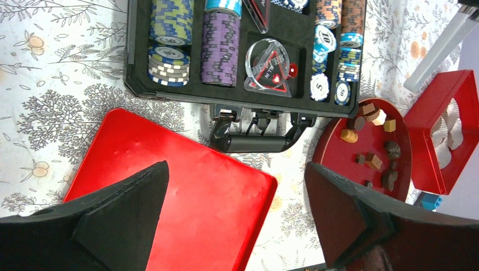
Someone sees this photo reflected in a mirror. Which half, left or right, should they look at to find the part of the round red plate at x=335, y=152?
left
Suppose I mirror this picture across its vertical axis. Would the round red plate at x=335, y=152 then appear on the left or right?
left
